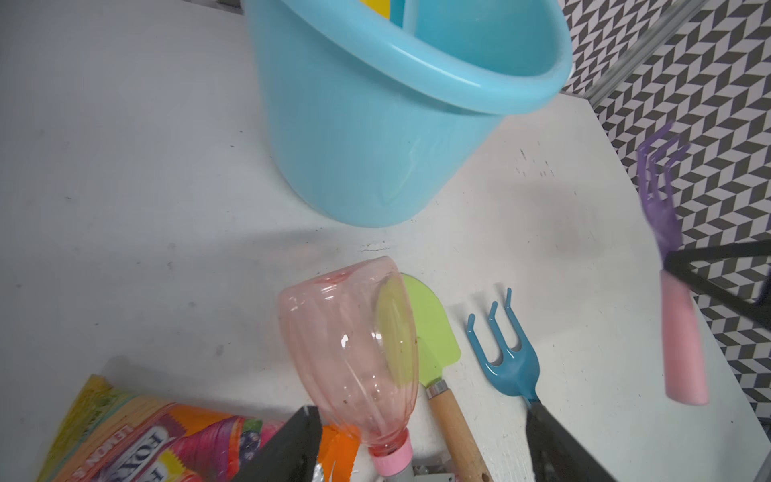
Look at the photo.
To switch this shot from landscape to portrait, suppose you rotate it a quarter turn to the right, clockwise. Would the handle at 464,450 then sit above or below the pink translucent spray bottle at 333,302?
Below.
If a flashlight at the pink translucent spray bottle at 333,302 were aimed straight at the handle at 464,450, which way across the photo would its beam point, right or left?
Right.
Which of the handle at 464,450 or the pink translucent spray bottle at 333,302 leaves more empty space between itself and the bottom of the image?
The pink translucent spray bottle.
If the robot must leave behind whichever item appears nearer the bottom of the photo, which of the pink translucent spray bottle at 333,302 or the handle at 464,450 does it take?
The pink translucent spray bottle.
